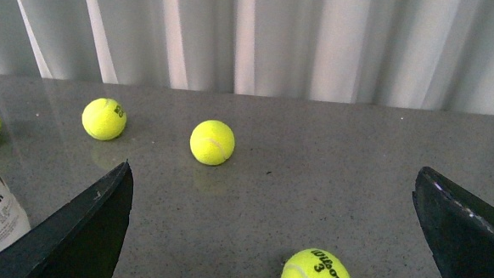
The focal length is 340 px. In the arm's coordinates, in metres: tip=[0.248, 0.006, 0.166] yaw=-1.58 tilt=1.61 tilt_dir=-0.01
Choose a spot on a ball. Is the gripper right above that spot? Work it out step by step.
Ball: at (317, 275)
Spot straight below the gripper: below the picture
Gap right in the picture ~ 0.056 m
Gap up in the picture ~ 0.115 m
Picture right, in the arm's axes = (cos(yaw), sin(yaw)) = (cos(-1.58), sin(-1.58)) = (-0.009, -1.000)
Picture up, in the arm's axes = (-sin(yaw), cos(yaw)) = (1.000, -0.009)
Move = gap right * picture right + gap up * picture up = 0.056 * (-0.009, -1.000) + 0.115 * (1.000, -0.009) = (0.114, -0.057) m
Target = tip + move = (0.248, 0.006) + (0.114, -0.057) = (0.362, -0.051) m
Length of the move = sqrt(0.114**2 + (-0.057)**2) = 0.127 m
Lined up (within 0.02 m)? 0.127 >= 0.02, so no
